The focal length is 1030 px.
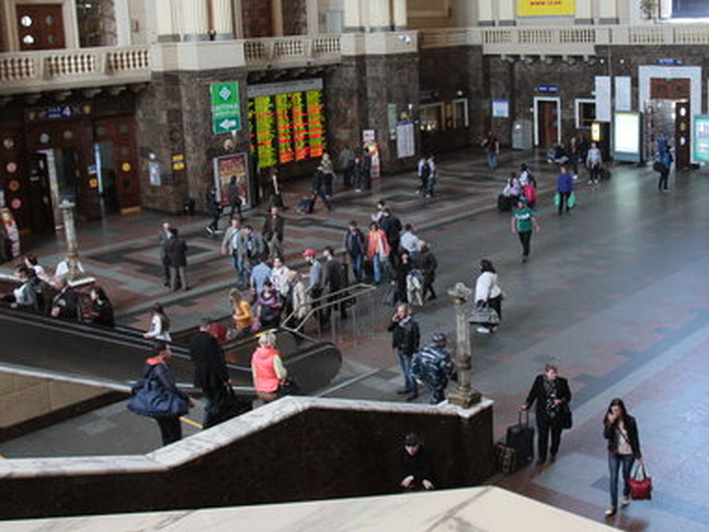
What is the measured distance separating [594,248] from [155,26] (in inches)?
563

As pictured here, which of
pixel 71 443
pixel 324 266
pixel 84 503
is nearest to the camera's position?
pixel 84 503

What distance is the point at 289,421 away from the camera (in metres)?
9.19

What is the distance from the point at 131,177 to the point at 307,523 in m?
26.8

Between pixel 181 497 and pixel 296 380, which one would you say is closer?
pixel 181 497

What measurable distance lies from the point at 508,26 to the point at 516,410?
26.7m

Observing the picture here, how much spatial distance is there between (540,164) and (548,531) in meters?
32.4

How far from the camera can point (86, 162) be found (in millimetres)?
28411

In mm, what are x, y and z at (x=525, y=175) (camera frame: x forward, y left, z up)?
(24676, -4155, 2191)

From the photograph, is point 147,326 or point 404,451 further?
point 147,326

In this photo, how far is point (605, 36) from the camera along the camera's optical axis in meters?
34.3

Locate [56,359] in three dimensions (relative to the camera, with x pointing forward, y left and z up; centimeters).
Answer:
(1128, 321, -101)

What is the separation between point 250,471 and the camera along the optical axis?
8712 millimetres

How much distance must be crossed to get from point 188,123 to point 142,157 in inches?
80.8

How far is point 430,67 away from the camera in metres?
37.8

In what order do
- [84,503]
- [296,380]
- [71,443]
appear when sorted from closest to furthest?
[84,503]
[71,443]
[296,380]

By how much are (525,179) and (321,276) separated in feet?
28.6

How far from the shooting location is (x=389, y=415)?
10.7m

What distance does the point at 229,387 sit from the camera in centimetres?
1059

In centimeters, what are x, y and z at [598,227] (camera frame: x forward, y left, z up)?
(2428, -584, 91)

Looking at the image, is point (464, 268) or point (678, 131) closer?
point (464, 268)

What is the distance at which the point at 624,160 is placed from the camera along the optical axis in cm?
3422

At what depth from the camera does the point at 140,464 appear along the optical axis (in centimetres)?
755
